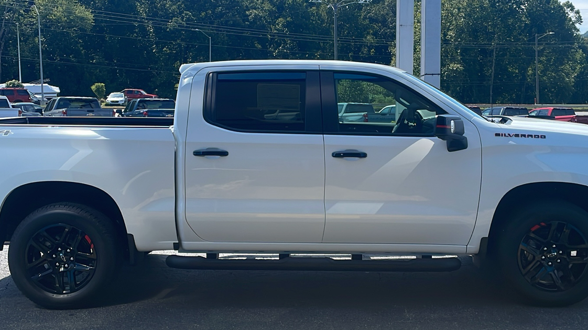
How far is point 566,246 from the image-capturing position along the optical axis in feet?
16.1

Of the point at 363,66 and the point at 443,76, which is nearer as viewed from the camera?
the point at 363,66

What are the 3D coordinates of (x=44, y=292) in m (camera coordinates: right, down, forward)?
(-1.95, 1.00, 5.08)

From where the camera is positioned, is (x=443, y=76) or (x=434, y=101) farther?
(x=443, y=76)

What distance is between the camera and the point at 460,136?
482 centimetres

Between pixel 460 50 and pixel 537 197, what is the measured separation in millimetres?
76095

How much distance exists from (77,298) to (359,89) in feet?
9.13

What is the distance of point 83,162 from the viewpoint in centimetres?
497

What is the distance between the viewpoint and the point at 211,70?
16.9 ft

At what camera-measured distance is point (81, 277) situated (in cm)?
514

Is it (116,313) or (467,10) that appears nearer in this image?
(116,313)

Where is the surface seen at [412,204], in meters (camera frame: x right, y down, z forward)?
(0.91, 0.30, 4.87)

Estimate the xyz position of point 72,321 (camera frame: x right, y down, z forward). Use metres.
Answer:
(-1.68, 1.20, 4.93)

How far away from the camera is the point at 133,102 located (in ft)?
93.5

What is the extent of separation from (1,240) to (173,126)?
1.66 metres

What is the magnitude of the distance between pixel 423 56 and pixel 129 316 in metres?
9.90

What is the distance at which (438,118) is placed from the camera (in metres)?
4.72

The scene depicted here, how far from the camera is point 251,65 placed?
5.14m

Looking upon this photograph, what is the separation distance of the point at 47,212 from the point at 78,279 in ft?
1.94

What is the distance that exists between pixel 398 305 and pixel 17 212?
323 cm

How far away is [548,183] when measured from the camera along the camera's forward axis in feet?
16.3
